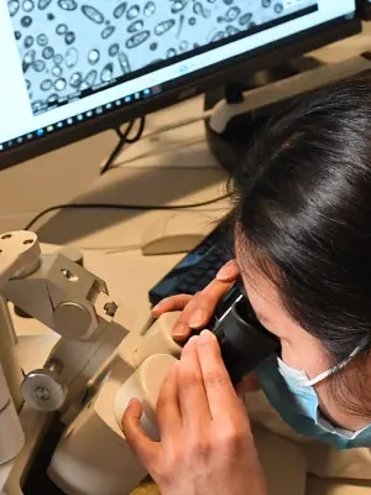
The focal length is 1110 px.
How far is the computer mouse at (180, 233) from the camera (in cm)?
122.6
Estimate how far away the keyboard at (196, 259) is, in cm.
106.5
